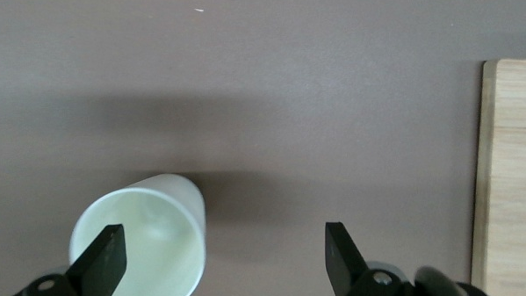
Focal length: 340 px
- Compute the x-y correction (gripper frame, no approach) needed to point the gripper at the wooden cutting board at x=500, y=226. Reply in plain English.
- To line the gripper up with the wooden cutting board at x=500, y=226 in its own frame, it should move 20.5 cm to the right and 4.4 cm down.
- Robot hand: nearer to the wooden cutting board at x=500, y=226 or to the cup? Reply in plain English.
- Of the wooden cutting board and the cup, the one closer to the gripper's fingertips is the cup.
